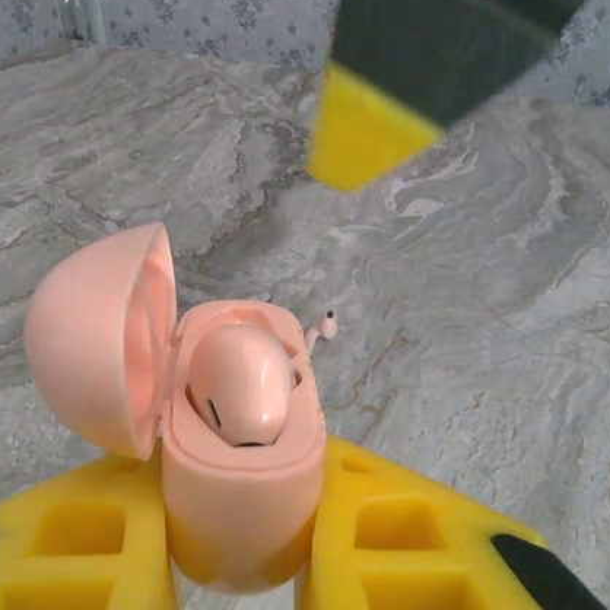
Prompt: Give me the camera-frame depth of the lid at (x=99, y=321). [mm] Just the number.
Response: 64

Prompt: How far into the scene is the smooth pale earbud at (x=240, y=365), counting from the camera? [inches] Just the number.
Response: 2.6

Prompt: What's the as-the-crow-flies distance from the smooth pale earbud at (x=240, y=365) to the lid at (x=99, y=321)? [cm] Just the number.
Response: 1.7

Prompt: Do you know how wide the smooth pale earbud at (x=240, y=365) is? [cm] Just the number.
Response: 1.2

